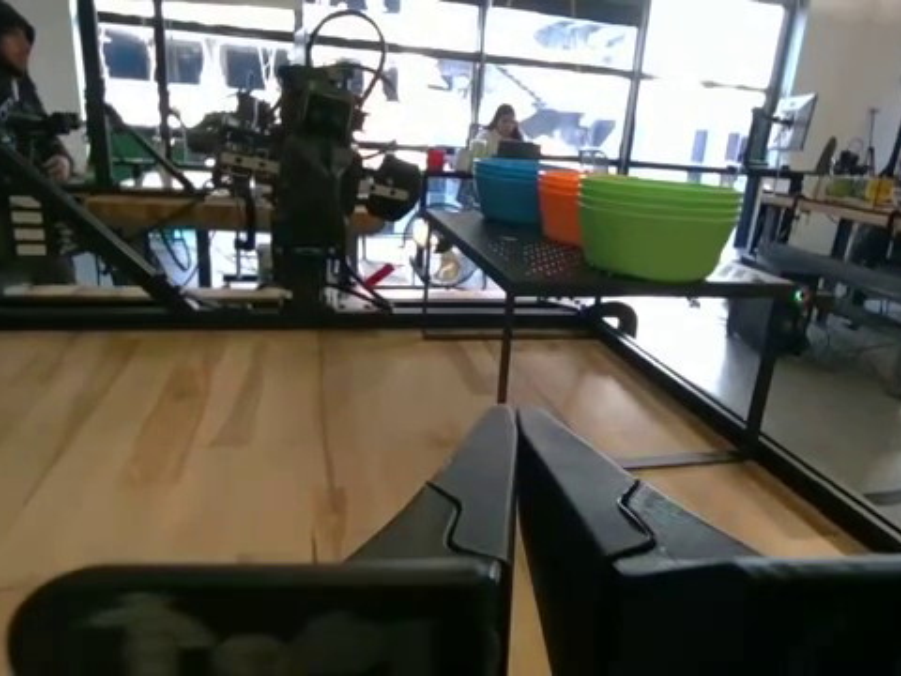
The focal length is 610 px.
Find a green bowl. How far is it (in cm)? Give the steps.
Location: (650, 246)
Edges: (582, 242), (721, 252)
Apparent size = sqrt((721 - 582)^2 + (252 - 242)^2) = 139 px
Physical size ≈ 9.8 cm
Distance = focal length * physical size / apparent size = 610 * 9.8 / 139 = 43.0 cm
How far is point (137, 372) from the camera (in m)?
0.589
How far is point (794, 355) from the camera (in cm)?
362.4
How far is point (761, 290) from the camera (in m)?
0.461
